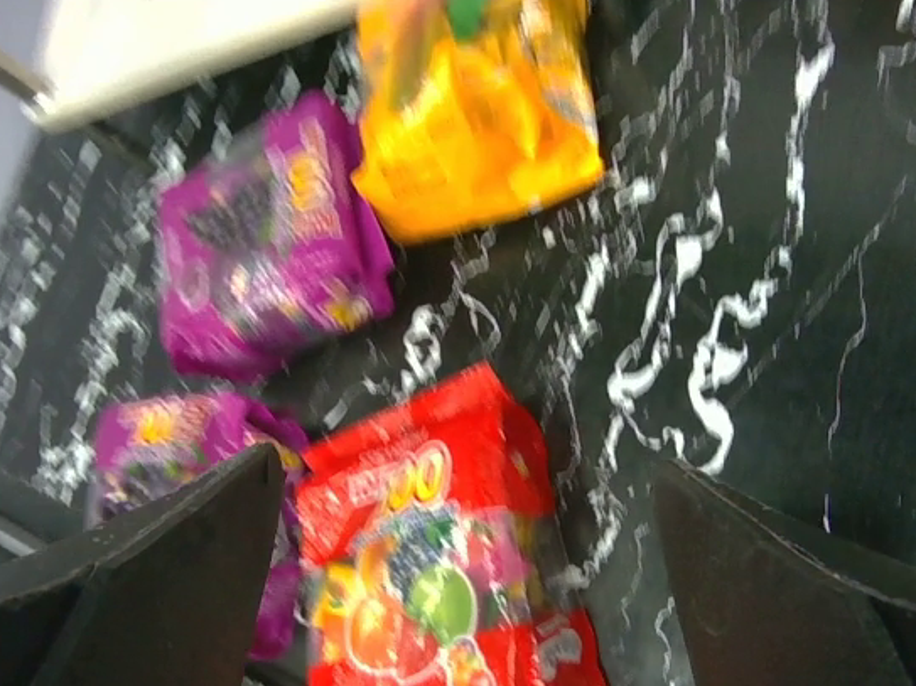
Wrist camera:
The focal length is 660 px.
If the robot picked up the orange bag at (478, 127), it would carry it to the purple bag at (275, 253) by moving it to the left in the frame.
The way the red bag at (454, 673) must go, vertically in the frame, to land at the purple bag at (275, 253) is up.
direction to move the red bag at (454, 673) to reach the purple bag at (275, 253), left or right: left
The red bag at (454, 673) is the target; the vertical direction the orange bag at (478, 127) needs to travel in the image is down.
